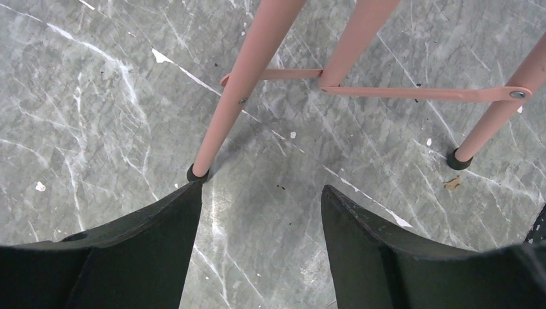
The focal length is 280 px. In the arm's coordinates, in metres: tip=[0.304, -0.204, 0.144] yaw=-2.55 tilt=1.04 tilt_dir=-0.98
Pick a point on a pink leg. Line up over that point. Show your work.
Pink leg: pixel (277, 13)
Where the gripper would land: (265, 193)
Gap right in the picture ≈ 0.006 m
Gap up in the picture ≈ 0.060 m
Picture right, in the arm's axes = (cos(yaw), sin(yaw)) = (cos(-2.55), sin(-2.55)) = (-0.830, -0.558)
Picture up, in the arm's axes = (-sin(yaw), cos(yaw)) = (0.558, -0.830)
Move = gap right * picture right + gap up * picture up = 0.006 * (-0.830, -0.558) + 0.060 * (0.558, -0.830) = (0.029, -0.053) m
Target = tip + move = (0.304, -0.204) + (0.029, -0.053) = (0.333, -0.257) m
Length of the move = sqrt(0.029^2 + (-0.053)^2) = 0.060 m
Lined up before moving (within 0.02 m)? 0.060 >= 0.02, so no
